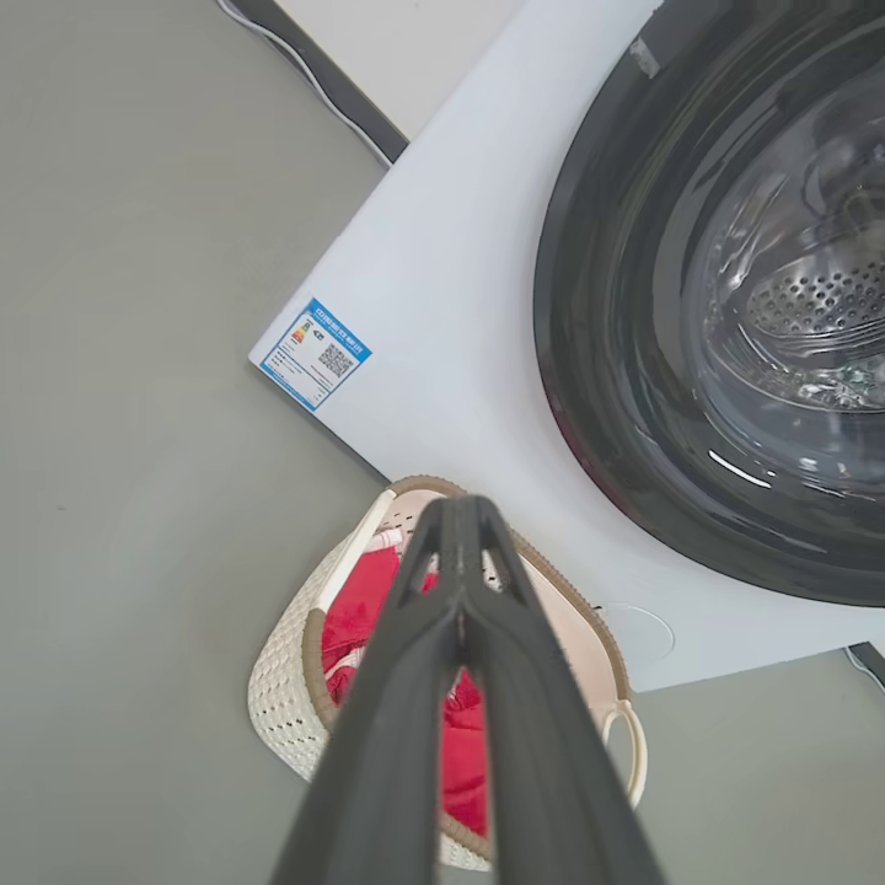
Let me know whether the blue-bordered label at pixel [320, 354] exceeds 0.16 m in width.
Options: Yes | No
No
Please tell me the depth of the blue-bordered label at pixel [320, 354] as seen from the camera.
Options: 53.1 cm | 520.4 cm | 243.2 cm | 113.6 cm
53.1 cm
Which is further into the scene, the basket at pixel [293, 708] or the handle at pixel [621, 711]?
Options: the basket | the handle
the handle
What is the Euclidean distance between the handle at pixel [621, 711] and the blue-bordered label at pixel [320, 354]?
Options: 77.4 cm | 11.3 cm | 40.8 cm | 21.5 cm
40.8 cm
